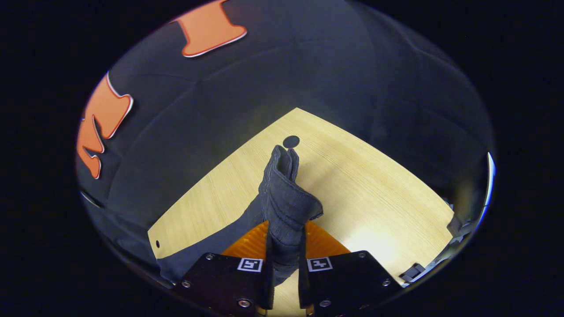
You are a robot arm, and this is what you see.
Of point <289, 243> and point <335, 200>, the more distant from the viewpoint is point <335, 200>.
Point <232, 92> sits thirty-five centimetres from the camera.
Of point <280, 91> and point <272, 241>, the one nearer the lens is point <272, 241>.
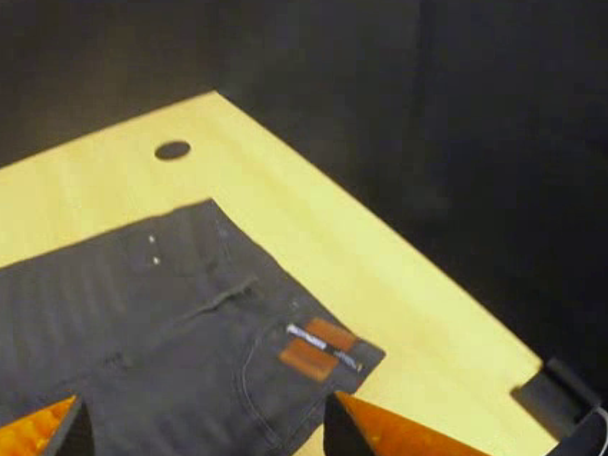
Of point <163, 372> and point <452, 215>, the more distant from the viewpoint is point <452, 215>.
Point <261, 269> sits forty-nine centimetres from the camera.
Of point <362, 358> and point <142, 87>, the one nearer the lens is point <362, 358>.
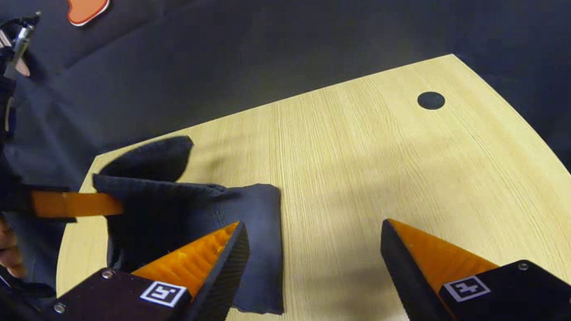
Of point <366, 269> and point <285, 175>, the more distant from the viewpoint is point <285, 175>.
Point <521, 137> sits twenty-eight centimetres from the camera.
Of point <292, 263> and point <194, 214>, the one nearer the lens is point <292, 263>.
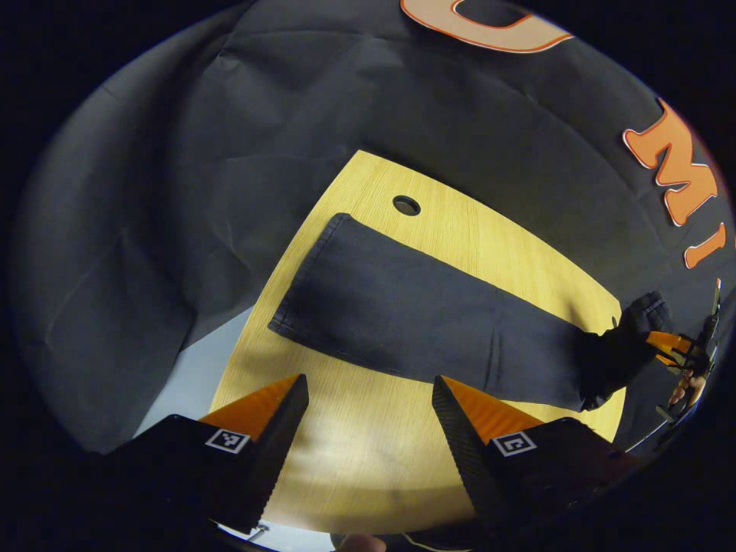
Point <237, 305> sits eighty centimetres from the camera.
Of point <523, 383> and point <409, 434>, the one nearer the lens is point <409, 434>.
